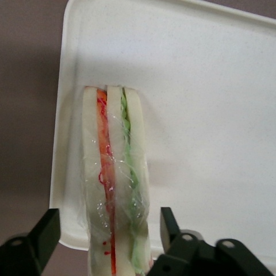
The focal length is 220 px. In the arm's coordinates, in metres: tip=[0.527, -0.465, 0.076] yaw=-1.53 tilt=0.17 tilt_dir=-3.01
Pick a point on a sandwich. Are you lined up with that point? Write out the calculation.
Sandwich: pixel (112, 173)
Going straight down, the gripper lands at: (123, 212)
Error right in the image ≈ -0.008 m
Error up in the image ≈ 0.024 m
Image right, in the arm's axes = (cos(yaw), sin(yaw)) = (cos(-1.53), sin(-1.53)) = (0.041, -0.999)
Image up, in the arm's axes = (-sin(yaw), cos(yaw)) = (0.999, 0.041)
Move = error right × image right + error up × image up = -0.008 × (0.041, -0.999) + 0.024 × (0.999, 0.041) = (0.024, 0.009) m
Goal = tip + move = (0.527, -0.465) + (0.024, 0.009) = (0.551, -0.456) m
Distance to move = √(0.024² + 0.009²) = 0.026 m
Lined up (within 0.02 m)? 0.026 ≥ 0.02, so no
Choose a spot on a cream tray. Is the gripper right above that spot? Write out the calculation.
Cream tray: pixel (229, 115)
Going straight down, the gripper lands at: (123, 212)
Error right in the image ≈ 0.103 m
Error up in the image ≈ 0.054 m
Image right, in the arm's axes = (cos(yaw), sin(yaw)) = (cos(-1.53), sin(-1.53)) = (0.041, -0.999)
Image up, in the arm's axes = (-sin(yaw), cos(yaw)) = (0.999, 0.041)
Move = error right × image right + error up × image up = 0.103 × (0.041, -0.999) + 0.054 × (0.999, 0.041) = (0.058, -0.101) m
Goal = tip + move = (0.527, -0.465) + (0.058, -0.101) = (0.585, -0.566) m
Distance to move = √(0.058² + (-0.101)²) = 0.116 m
Lined up (within 0.02 m)? 0.116 ≥ 0.02, so no
